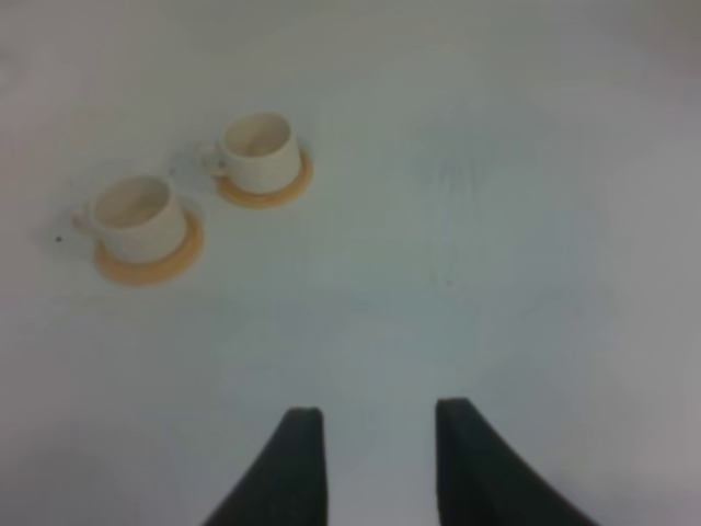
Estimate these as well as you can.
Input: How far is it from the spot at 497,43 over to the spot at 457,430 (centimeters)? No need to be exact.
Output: 55 cm.
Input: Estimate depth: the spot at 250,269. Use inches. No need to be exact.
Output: 17 in.
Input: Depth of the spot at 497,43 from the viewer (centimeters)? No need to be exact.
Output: 59 cm.
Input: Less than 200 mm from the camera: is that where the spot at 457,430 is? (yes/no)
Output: Yes.
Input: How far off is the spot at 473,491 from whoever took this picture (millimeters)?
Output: 88 mm.
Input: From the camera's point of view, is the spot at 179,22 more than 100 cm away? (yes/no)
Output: No.
